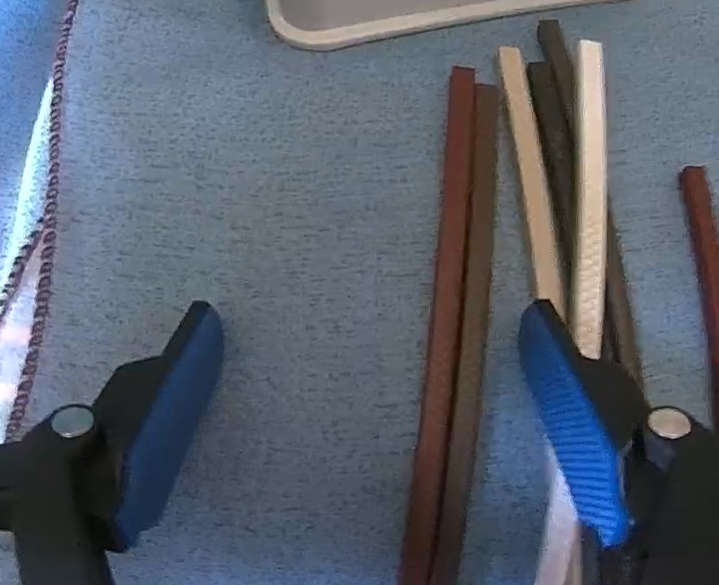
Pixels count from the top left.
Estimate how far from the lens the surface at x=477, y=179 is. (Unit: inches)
5.5 inches

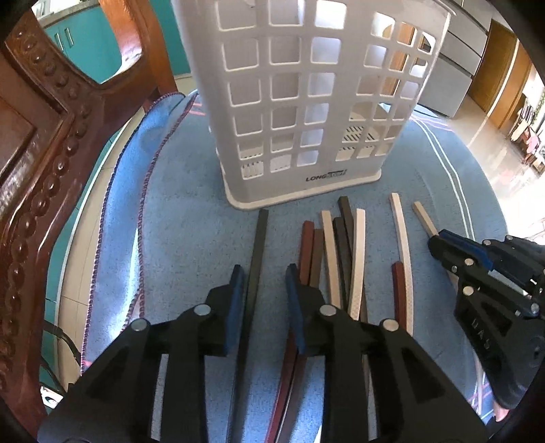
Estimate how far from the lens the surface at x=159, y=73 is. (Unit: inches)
5.7 inches

